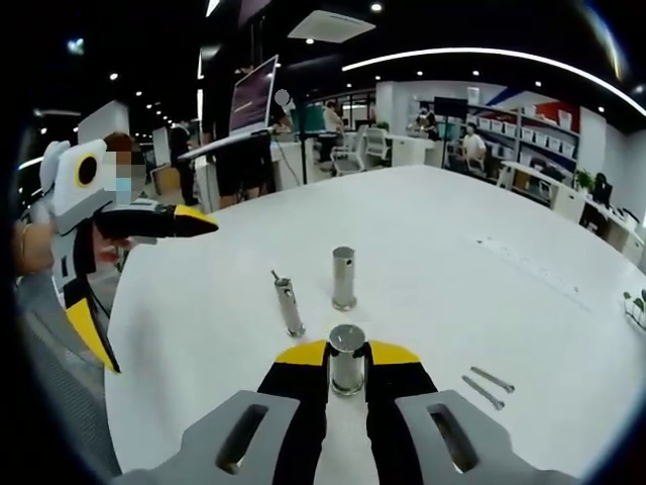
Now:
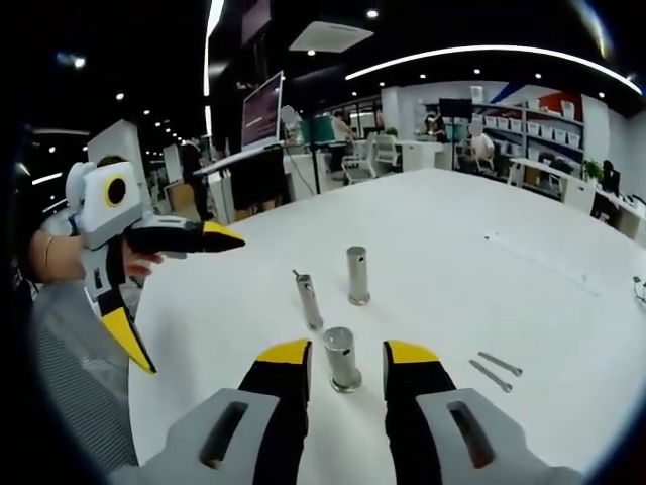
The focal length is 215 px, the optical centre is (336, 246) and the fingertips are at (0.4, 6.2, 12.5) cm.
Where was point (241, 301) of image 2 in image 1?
[218, 298]
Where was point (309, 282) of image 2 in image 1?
[289, 287]
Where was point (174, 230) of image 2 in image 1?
[144, 213]
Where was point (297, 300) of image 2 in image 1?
[277, 305]
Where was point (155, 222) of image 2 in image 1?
[127, 205]
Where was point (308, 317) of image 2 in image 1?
[288, 324]
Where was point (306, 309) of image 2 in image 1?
[285, 316]
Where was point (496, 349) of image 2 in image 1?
[487, 363]
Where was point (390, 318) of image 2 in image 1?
[376, 326]
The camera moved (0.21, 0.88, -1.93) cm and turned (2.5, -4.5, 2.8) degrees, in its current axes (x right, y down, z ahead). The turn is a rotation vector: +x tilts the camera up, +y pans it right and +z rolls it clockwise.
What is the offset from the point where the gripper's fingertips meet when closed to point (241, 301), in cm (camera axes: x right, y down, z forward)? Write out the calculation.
Same point in image 1: (218, 298)
Lens distortion: too large to triangulate
Depth ~ 25.2 cm
Right of the camera ~ -12.3 cm
Down from the camera ~ 7.1 cm
From the fingertips = (right, down, depth) - fingertips = (-12.3, 7.1, 25.2) - (0.4, 6.2, 12.5) = (-12.7, 0.9, 12.7) cm
Between the fingers? no
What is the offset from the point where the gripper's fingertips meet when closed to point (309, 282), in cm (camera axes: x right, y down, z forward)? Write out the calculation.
Same point in image 1: (289, 287)
Lens distortion: small
Corrected for the turn = (289, 287) rotated by (-2.5, 4.5, -2.8) degrees = (308, 298)
Disparity in y = 298 - 282 = 16 px
Pixels from centre = 298 - 246 = 52 px
Depth = (focal length * move down - pixels from centre * move ahead) / disparity = (215 * 0.88 - 52 * (-1.93)) / 16 = (189.2 - (-100.36)) / 16 = 289.56 / 16 = 18.1 cm
Right of the camera = (x - centre x) * depth / focal length = (309 - 336) * 18.1 / 215 = -2.3 cm
Down from the camera = (y - centre y) * depth / focal length = (282 - 246) * 18.1 / 215 = 3.0 cm
From the fingertips = (right, down, depth) - fingertips = (-2.3, 3.0, 18.1) - (0.4, 6.2, 12.5) = (-2.7, -3.2, 5.6) cm
Between the fingers? no
